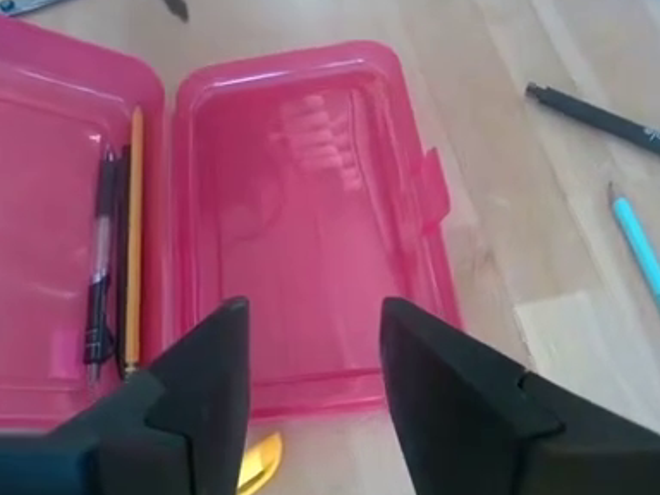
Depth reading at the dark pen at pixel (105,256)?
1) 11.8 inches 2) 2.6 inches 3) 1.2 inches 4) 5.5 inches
1
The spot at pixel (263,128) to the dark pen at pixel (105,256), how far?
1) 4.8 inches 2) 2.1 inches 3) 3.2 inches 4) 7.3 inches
1
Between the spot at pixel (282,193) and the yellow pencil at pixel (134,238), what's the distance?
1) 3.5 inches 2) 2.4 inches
1
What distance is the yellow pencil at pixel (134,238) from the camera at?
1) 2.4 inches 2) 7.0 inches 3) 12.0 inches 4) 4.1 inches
3
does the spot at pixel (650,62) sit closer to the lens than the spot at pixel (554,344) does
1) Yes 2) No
2
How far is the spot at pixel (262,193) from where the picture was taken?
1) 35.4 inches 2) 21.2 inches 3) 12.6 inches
3
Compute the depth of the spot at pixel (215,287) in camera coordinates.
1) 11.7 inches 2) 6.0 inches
1
